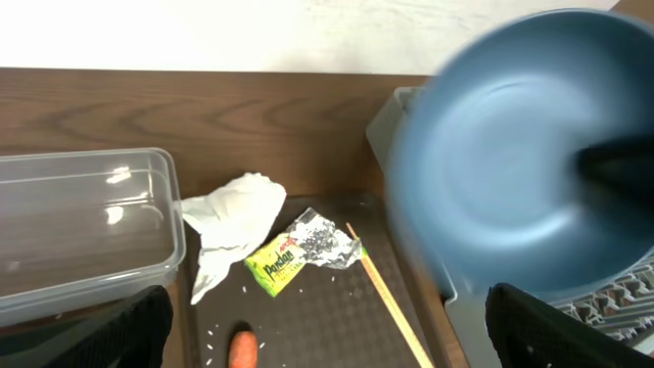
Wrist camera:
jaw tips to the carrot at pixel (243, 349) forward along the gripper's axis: 16.2 centimeters
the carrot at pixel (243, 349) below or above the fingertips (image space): below
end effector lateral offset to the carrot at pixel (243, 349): left: 8.9 centimeters
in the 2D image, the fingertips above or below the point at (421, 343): above
